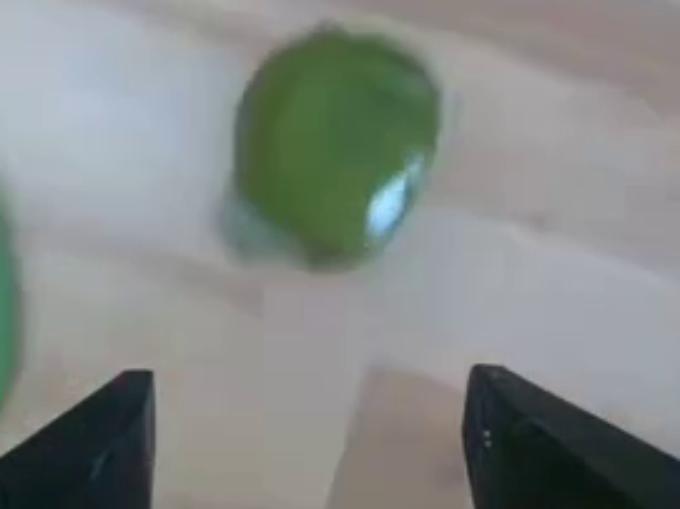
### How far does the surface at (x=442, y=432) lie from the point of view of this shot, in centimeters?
21.4 centimeters, roughly.

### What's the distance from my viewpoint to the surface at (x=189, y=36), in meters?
Its depth is about 0.208 meters.

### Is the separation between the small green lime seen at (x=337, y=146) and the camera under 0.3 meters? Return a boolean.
True

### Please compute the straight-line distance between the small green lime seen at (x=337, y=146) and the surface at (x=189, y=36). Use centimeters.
Looks like 5.8 centimeters.

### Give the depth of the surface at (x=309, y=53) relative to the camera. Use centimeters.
Approximately 18.8 centimeters.

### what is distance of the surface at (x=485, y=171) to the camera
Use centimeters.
Approximately 21.8 centimeters.

